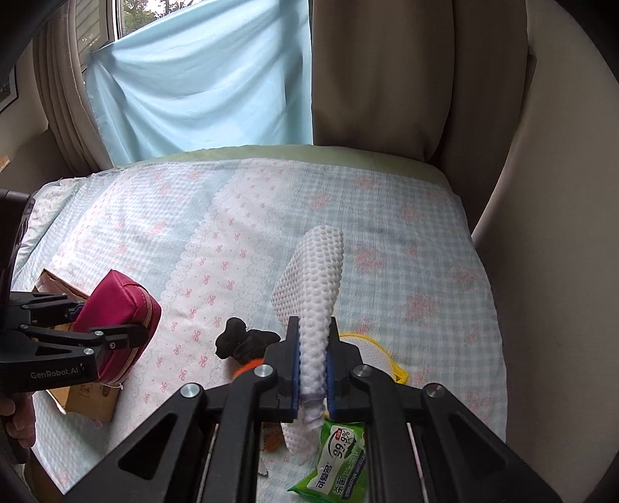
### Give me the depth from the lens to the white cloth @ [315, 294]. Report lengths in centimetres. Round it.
11

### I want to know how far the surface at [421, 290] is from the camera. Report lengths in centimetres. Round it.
32

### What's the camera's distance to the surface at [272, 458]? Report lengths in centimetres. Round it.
20

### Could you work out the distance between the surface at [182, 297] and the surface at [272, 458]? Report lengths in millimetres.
272

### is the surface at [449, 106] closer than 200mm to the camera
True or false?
false

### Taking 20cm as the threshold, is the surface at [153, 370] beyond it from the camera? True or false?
true

